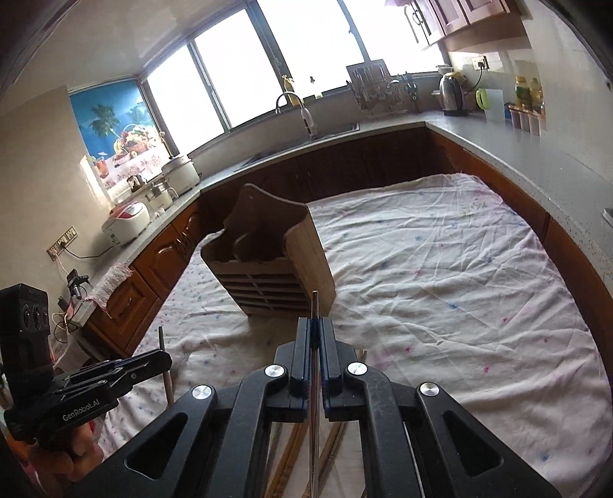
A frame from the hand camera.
Q1. I want to know how far the surface at (x=324, y=281) is from the surface at (x=499, y=148). Report lengths in metres. Use a full sentence.
A1. The surface at (x=499, y=148) lies at a distance from the surface at (x=324, y=281) of about 0.621 metres.

Q2. I want to know how far the surface at (x=355, y=318) is from the surface at (x=316, y=85). Report lengths in metres. Use a full sentence.
A2. The surface at (x=316, y=85) lies at a distance from the surface at (x=355, y=318) of about 1.766 metres.

Q3. I want to know how far the surface at (x=394, y=86) is from the surface at (x=133, y=167). Report lengths in metres. Use a full sentence.
A3. The surface at (x=133, y=167) lies at a distance from the surface at (x=394, y=86) of about 2.119 metres.

Q4. Okay, how far behind the surface at (x=394, y=86) does the surface at (x=316, y=85) sit? Report lengths in metres. Use a full sentence.
A4. Along the optical axis, the surface at (x=316, y=85) is offset behind the surface at (x=394, y=86) by 0.286 metres.

